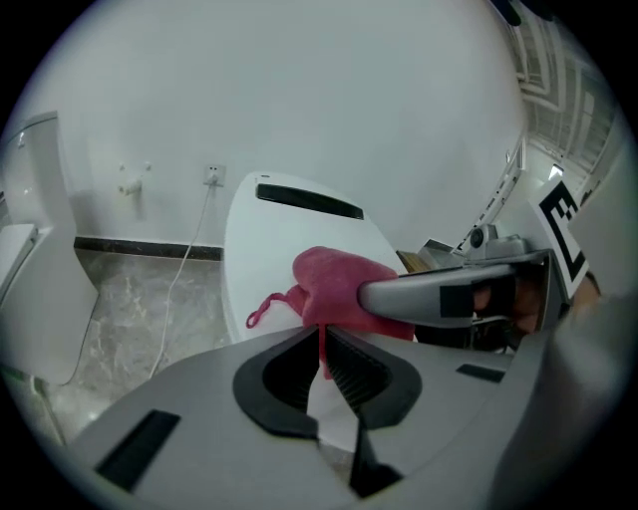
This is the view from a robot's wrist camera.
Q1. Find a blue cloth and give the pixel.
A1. not in this picture

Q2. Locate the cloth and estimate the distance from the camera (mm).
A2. (x=330, y=284), 115 millimetres

